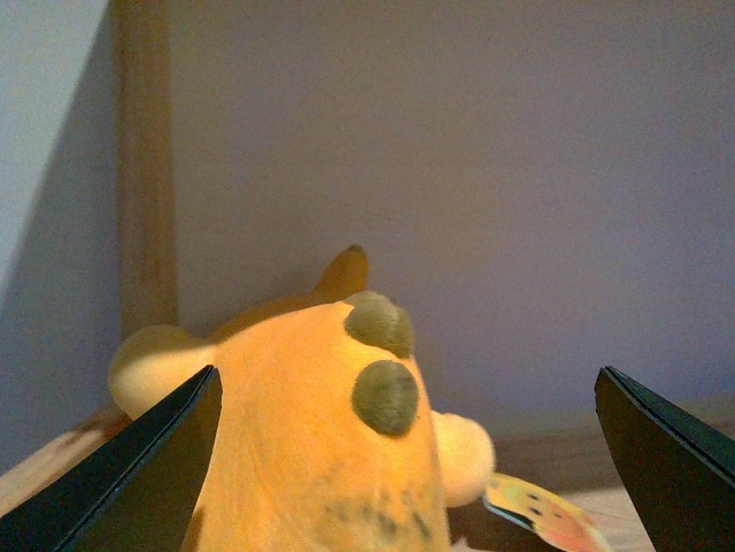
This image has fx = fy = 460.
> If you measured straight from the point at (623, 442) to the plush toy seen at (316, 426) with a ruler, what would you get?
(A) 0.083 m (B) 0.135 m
A
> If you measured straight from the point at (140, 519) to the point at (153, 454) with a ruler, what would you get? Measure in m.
0.010 m
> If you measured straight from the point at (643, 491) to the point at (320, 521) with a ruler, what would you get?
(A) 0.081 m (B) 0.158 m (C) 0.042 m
A
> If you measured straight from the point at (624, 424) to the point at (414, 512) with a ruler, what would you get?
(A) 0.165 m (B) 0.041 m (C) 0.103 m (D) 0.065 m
D
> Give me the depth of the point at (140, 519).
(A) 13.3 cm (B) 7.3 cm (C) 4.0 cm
B
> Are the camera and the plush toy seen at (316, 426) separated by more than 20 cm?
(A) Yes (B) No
B
